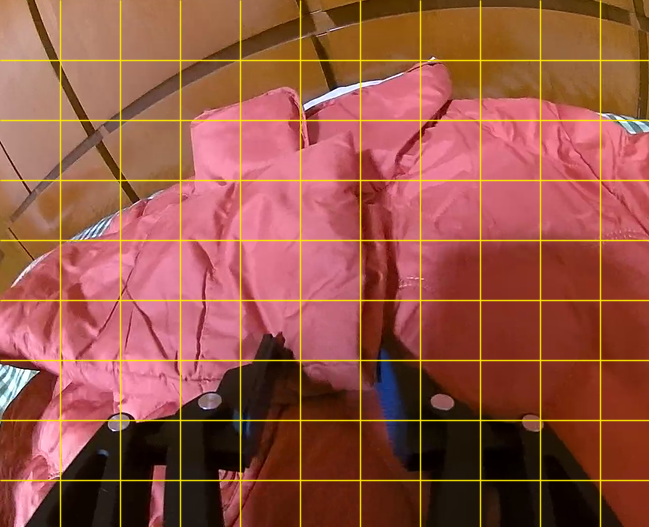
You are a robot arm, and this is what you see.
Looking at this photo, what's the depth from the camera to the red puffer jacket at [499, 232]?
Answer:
Approximately 12.7 cm.
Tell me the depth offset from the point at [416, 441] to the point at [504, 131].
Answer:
The point at [504, 131] sits 9.5 cm further back.
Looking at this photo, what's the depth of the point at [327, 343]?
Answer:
Looks like 10.4 cm.
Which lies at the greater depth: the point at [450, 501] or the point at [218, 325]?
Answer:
The point at [218, 325] is further.
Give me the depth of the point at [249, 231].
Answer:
Estimated at 14.3 cm.
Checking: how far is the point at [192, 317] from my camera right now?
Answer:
About 14.0 cm from the camera.
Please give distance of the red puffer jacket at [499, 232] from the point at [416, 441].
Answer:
Estimated: 10.4 cm.
